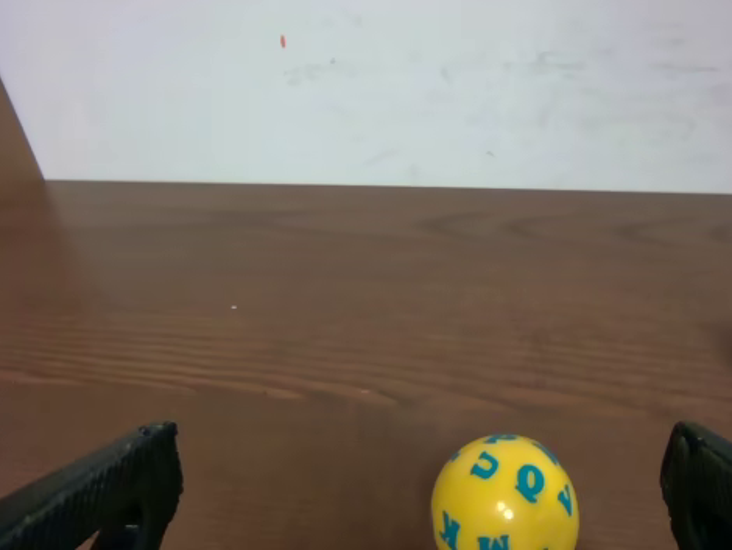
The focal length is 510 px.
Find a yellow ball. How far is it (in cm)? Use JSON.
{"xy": [502, 494], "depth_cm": 20.3}
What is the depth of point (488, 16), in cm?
50.5
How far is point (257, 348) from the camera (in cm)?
37.6
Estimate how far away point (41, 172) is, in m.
0.659
